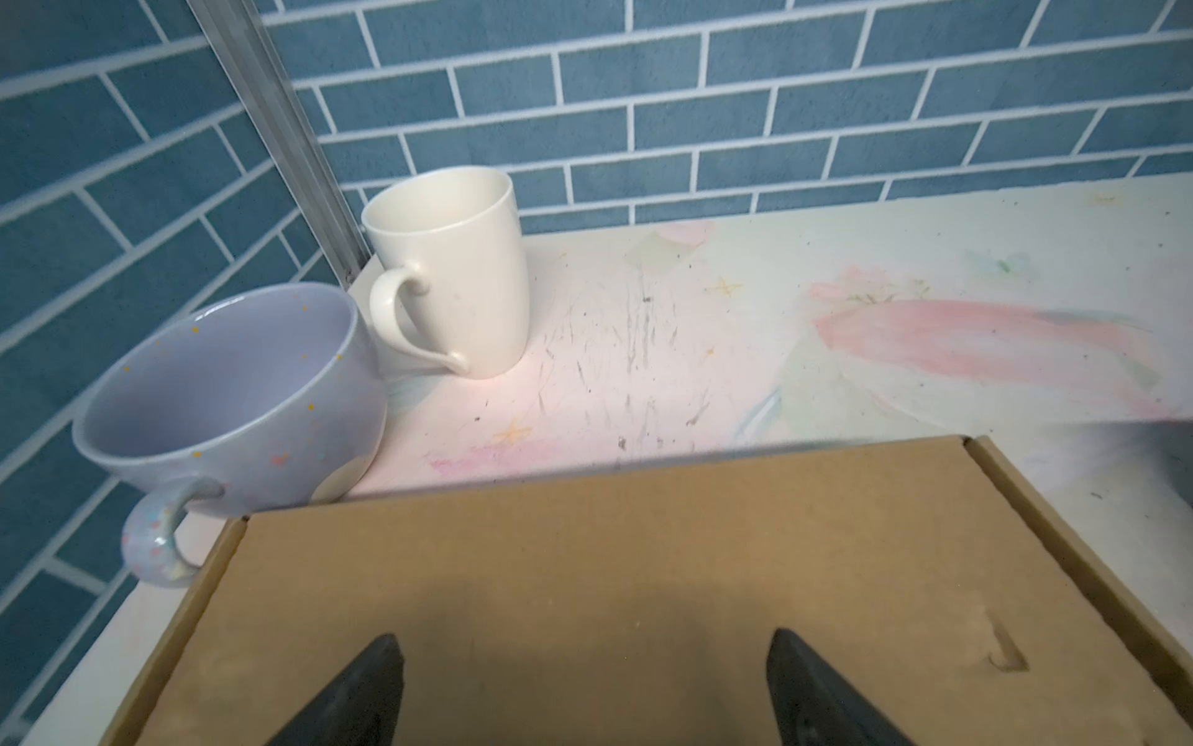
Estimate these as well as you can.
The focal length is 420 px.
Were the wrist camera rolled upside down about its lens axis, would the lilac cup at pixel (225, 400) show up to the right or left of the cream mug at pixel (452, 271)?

Right

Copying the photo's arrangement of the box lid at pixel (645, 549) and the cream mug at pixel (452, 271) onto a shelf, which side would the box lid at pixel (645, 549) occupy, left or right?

Right

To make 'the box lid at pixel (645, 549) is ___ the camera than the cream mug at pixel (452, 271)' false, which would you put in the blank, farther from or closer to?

Farther from

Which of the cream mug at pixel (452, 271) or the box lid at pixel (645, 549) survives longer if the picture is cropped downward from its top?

The box lid

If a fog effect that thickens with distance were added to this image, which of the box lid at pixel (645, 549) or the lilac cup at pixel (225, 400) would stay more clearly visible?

The box lid

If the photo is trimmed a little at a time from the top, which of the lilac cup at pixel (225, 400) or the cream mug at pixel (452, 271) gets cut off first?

The cream mug

